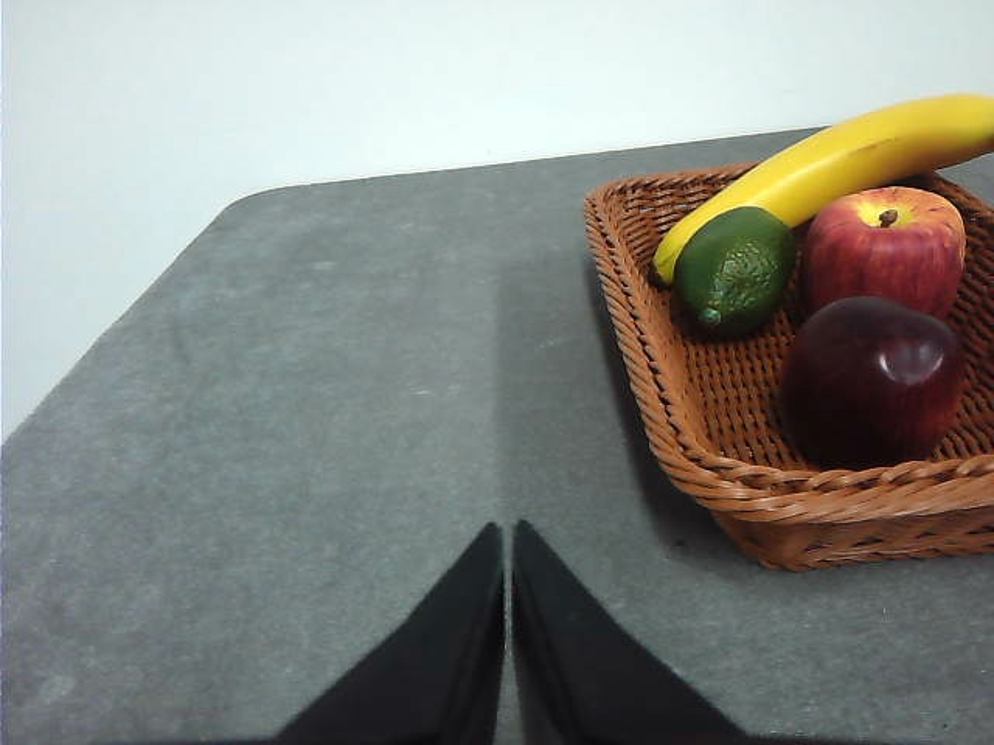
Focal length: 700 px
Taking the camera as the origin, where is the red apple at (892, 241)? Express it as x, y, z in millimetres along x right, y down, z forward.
(165, -57, 305)
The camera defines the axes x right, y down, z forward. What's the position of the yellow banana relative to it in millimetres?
(201, -121, 366)
